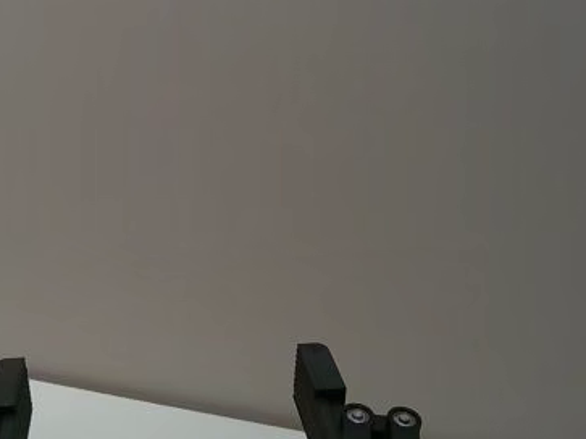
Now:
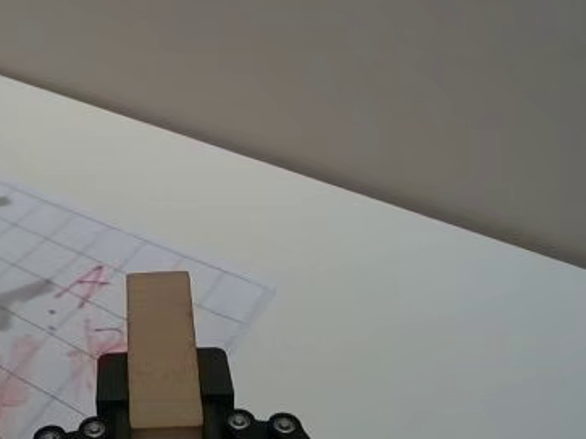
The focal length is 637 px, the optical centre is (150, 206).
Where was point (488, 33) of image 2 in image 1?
[173, 255]
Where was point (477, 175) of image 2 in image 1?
[192, 362]
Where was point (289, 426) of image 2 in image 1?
on the gripper
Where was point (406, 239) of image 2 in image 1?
[145, 429]
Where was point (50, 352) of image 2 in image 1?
out of view
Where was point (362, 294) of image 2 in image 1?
out of view
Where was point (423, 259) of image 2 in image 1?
out of view
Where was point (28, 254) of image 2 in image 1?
out of view
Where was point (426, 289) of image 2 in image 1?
out of view
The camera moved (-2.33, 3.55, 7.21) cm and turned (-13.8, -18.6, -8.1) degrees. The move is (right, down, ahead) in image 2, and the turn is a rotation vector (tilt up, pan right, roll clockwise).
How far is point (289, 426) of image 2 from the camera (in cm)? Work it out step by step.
Match in image 1: it moves with the camera, so can't triangulate
Depth: about 14.4 cm
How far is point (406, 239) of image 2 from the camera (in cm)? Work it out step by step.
Match in image 1: (145, 429)
Lens distortion: small
Without the rotation = (145, 429) rotated by (13.8, 18.6, 8.1) degrees = (332, 284)
Disparity in x = 332 - 406 = -74 px
Pixels from centre = 332 - 150 = 182 px
Depth = (focal length * move right - pixels from centre * move ahead) / disparity = (637 * (-2.33) - 182 * 7.21) / (-74) = (-1484.21 - 1312.22) / (-74) = -2796.43 / (-74) = 37.8 cm
